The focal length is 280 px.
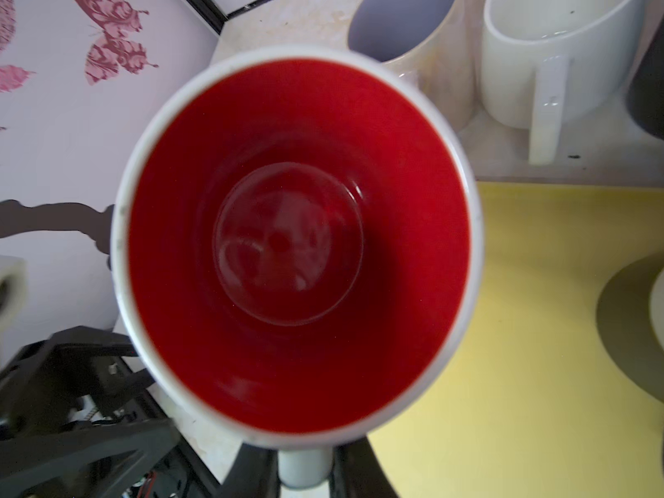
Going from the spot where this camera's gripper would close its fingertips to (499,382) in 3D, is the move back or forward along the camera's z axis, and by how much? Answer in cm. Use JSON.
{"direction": "forward", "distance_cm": 12.8}

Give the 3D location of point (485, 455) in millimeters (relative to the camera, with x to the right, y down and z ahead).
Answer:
(108, 138, 218)

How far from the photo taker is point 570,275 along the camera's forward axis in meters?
0.22

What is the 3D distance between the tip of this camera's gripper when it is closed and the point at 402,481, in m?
0.20

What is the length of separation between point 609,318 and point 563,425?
0.235ft

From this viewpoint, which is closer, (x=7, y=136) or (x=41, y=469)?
(x=41, y=469)

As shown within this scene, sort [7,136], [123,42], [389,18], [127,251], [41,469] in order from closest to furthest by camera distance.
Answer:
1. [127,251]
2. [41,469]
3. [389,18]
4. [7,136]
5. [123,42]

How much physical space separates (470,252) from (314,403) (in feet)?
0.16

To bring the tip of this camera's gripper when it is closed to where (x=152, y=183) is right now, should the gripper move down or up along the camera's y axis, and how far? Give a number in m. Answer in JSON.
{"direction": "up", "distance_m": 0.061}

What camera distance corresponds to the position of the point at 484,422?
0.22 m

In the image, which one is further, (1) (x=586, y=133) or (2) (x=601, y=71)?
(1) (x=586, y=133)

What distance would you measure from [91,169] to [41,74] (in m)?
0.16

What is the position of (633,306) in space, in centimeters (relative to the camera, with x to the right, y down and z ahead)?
(18.8, 3.4, 19.8)

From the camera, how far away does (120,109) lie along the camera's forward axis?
52.2cm

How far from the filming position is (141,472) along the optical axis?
14.5cm

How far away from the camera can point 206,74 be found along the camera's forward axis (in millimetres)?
58

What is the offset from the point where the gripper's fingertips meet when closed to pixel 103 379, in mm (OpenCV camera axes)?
(-157, 44, 96)

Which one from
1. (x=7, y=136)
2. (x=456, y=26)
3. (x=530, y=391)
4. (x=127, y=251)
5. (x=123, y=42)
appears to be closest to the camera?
(x=127, y=251)

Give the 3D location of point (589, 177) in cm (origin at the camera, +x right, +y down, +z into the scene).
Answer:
(18.9, -5.0, 22.7)

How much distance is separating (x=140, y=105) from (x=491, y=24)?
0.65m

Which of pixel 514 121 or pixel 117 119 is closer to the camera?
pixel 514 121

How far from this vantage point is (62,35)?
0.43m

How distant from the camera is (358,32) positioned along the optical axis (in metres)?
0.23

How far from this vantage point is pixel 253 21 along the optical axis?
536 mm

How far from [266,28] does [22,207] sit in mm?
539

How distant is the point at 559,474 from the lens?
199 mm

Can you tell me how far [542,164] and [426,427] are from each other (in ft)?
0.68
